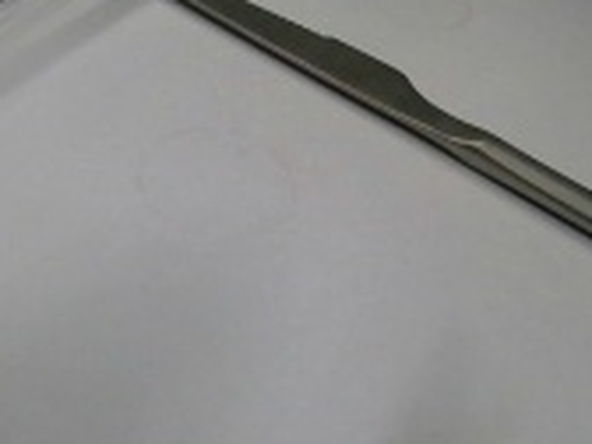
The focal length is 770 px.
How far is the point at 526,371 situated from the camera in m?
0.170

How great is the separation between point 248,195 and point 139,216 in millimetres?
28

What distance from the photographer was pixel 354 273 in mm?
180

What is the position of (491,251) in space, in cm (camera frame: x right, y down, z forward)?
(4.8, 0.8, 19.4)

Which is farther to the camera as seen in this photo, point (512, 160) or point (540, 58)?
point (540, 58)

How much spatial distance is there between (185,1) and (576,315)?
0.148 metres

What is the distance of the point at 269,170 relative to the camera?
198mm

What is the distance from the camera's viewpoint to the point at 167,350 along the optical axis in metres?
0.155

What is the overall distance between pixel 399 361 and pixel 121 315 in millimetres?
60

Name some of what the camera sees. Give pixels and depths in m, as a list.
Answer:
- knife (473, 146): 0.213 m

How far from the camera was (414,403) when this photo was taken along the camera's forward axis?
158mm

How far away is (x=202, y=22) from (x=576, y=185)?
11.8cm

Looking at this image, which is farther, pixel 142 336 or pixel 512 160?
pixel 512 160

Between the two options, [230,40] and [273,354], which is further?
[230,40]

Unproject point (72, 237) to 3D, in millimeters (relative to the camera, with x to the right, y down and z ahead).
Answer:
(-51, 4, 170)

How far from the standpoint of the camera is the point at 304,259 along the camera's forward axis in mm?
179

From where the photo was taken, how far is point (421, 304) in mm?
177

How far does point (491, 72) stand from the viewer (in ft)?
0.817
